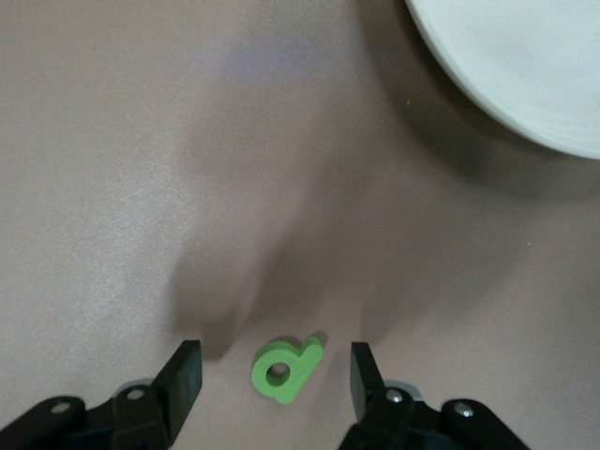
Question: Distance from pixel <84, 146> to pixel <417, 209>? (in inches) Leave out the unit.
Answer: 5.7

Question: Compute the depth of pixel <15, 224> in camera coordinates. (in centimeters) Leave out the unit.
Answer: 15.1

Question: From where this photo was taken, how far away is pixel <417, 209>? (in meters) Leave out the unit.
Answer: 0.166

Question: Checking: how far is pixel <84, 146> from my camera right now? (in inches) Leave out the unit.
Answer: 5.9

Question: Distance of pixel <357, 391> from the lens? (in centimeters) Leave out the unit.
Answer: 13.3

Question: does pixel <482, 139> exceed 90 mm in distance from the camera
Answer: Yes.

